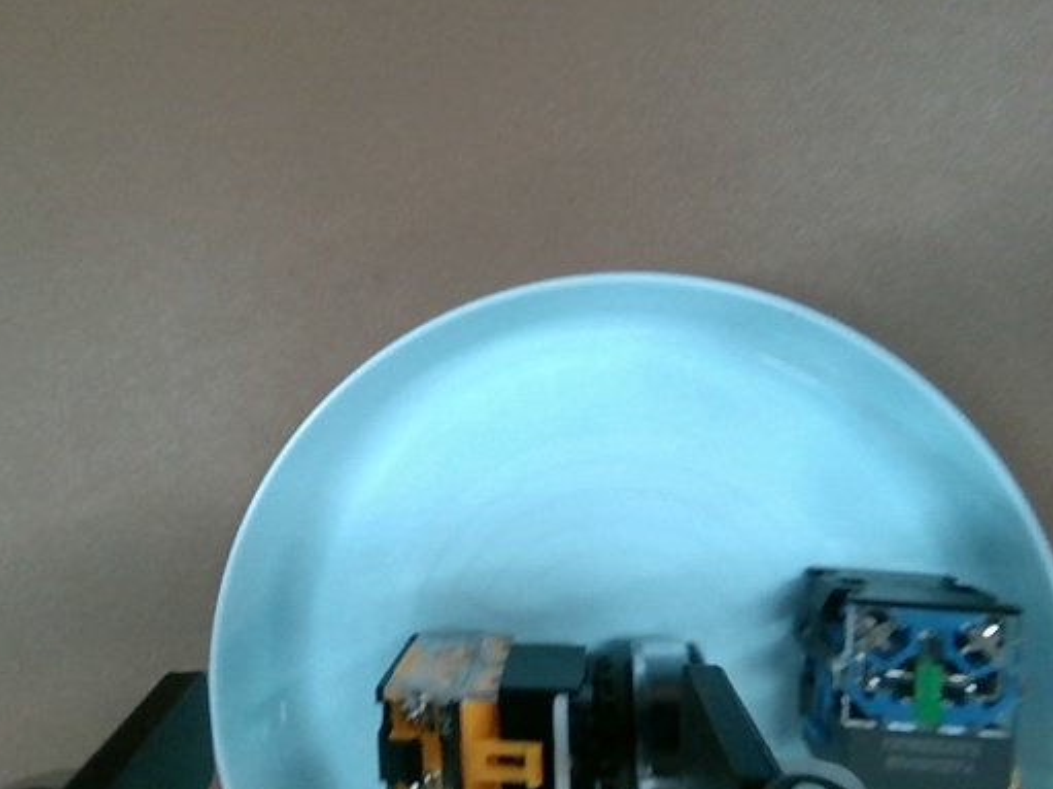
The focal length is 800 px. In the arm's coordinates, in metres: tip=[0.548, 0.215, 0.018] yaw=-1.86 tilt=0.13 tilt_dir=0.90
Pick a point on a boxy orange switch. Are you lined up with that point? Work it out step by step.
Boxy orange switch: at (479, 765)
Where the gripper would land: (450, 685)
Gap right in the image ≈ 0.007 m
Gap up in the image ≈ -0.013 m
Image right, in the arm's axes = (cos(yaw), sin(yaw)) = (cos(-1.86), sin(-1.86)) = (-0.285, -0.958)
Image up, in the arm's axes = (-sin(yaw), cos(yaw)) = (0.958, -0.285)
Move = gap right × image right + gap up × image up = 0.007 × (-0.285, -0.958) + (-0.013) × (0.958, -0.285) = (-0.014, -0.003) m
Target = tip + move = (0.548, 0.215) + (-0.014, -0.003) = (0.534, 0.212) m
Distance to move = √((-0.014)² + (-0.003)²) = 0.014 m
Lined up (within 0.02 m)? 0.014 < 0.02, so yes
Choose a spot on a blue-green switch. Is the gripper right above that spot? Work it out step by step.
Blue-green switch: at (926, 691)
Where the gripper would land: (450, 685)
Gap right in the image ≈ 0.094 m
Gap up in the image ≈ 0.001 m
Image right, in the arm's axes = (cos(yaw), sin(yaw)) = (cos(-1.86), sin(-1.86)) = (-0.285, -0.958)
Image up, in the arm's axes = (-sin(yaw), cos(yaw)) = (0.958, -0.285)
Move = gap right × image right + gap up × image up = 0.094 × (-0.285, -0.958) + 0.001 × (0.958, -0.285) = (-0.026, -0.090) m
Target = tip + move = (0.548, 0.215) + (-0.026, -0.090) = (0.522, 0.125) m
Distance to move = √((-0.026)² + (-0.090)²) = 0.094 m
Lined up (within 0.02 m)? 0.094 ≥ 0.02, so no
